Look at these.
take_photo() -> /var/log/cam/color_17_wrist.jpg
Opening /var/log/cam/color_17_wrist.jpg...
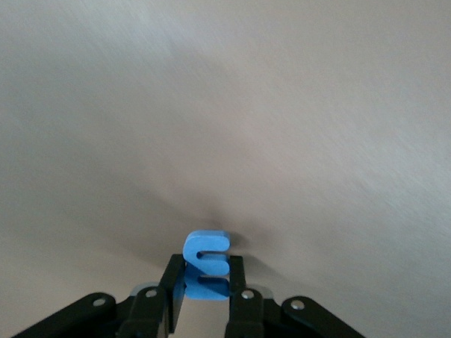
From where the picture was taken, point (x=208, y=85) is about 153 millimeters away.
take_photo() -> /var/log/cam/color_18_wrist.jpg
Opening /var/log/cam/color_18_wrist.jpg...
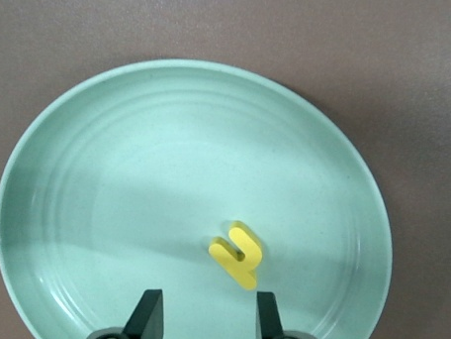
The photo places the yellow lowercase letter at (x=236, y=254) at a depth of 207 millimeters.
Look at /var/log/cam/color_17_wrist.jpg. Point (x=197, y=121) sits 156 millimeters from the camera.
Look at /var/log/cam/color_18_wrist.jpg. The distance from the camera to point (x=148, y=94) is 186 millimeters.
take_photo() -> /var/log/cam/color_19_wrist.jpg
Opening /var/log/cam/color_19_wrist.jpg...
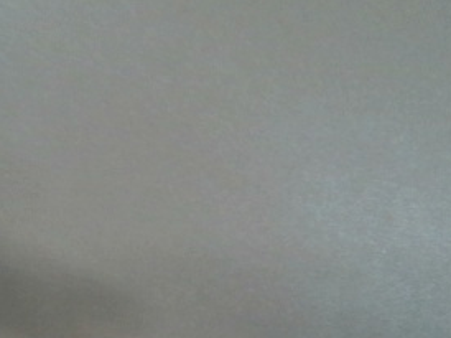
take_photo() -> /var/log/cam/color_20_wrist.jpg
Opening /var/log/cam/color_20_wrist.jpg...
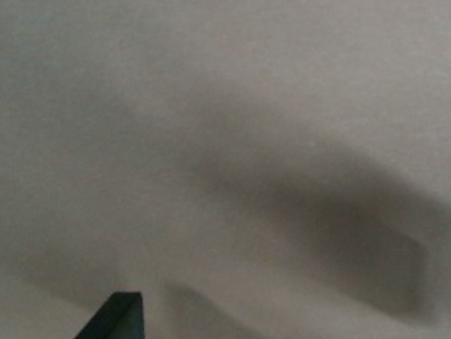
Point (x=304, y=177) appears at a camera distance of 158 millimeters.
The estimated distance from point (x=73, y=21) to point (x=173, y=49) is 25 millimeters.
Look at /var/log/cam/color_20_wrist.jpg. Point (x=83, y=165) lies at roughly 167 millimeters from the camera.
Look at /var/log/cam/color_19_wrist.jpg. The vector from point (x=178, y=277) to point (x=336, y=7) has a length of 109 millimeters.
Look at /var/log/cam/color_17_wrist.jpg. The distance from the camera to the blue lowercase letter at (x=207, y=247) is 142 millimeters.
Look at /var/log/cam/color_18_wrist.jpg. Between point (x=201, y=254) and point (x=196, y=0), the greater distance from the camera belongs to point (x=201, y=254).
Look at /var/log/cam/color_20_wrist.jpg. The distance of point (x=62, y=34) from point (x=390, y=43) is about 81 millimeters.
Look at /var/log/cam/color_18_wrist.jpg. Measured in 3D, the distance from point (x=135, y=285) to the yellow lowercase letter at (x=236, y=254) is 65 millimeters.
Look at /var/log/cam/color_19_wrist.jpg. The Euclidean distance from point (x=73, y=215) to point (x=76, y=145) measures 25 millimeters.
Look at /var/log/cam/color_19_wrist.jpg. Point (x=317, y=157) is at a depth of 238 millimeters.
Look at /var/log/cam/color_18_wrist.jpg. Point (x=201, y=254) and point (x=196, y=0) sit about 130 millimeters from each other.
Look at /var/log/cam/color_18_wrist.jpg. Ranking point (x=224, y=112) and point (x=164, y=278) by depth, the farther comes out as point (x=164, y=278).
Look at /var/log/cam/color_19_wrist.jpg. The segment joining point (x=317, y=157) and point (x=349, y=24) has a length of 47 millimeters.
